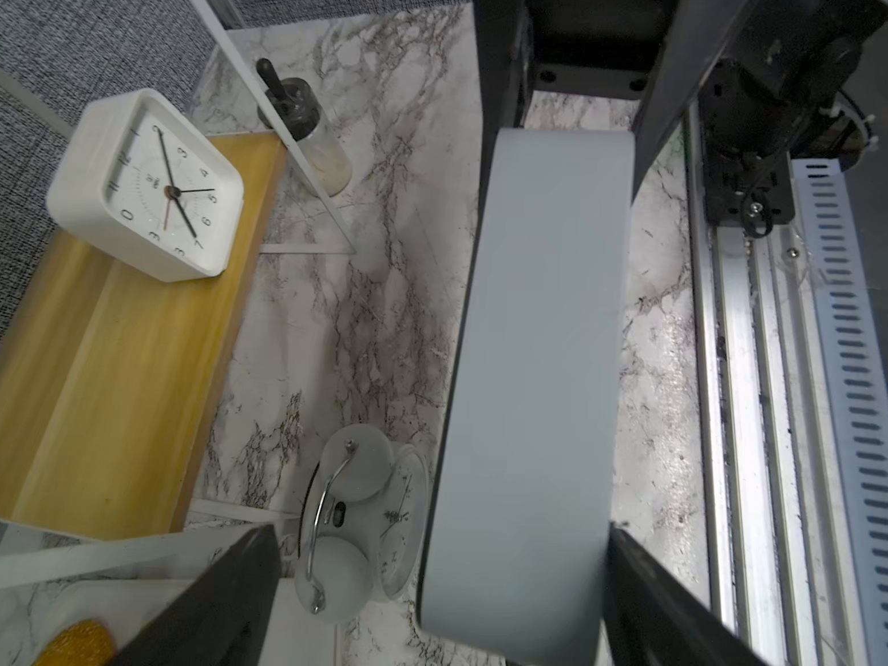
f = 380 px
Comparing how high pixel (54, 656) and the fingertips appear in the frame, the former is lower.
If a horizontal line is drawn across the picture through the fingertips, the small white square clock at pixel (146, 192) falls above it.
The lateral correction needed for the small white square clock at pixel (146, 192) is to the left.
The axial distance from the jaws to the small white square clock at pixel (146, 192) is 16.7 cm.
